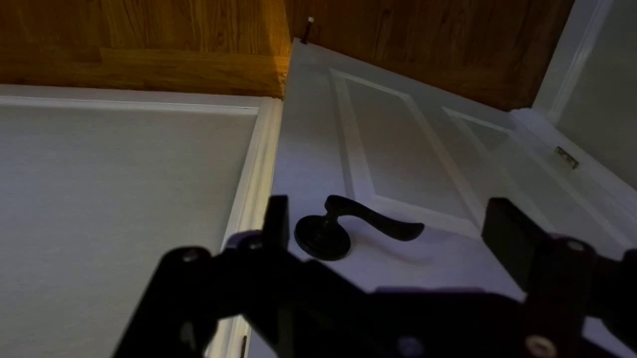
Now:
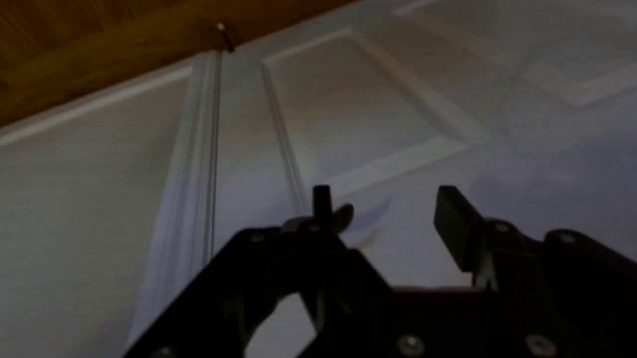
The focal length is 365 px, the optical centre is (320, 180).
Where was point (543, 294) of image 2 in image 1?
on the gripper
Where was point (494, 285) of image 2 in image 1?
on the gripper
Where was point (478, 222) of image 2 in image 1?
on the gripper
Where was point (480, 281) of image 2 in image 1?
on the gripper
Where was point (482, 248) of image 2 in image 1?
on the gripper
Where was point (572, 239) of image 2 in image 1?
on the gripper
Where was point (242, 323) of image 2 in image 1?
on the gripper
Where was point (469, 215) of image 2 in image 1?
on the gripper
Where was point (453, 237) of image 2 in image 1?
on the gripper
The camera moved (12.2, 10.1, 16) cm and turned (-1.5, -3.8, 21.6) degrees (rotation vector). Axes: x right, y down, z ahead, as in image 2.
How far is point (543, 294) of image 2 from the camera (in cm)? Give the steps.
In image 1: it moves with the camera, so can't triangulate
Depth by eye ~ 8.7 cm
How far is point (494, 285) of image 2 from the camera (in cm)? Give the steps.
In image 1: it moves with the camera, so can't triangulate
Depth by eye ~ 9.2 cm
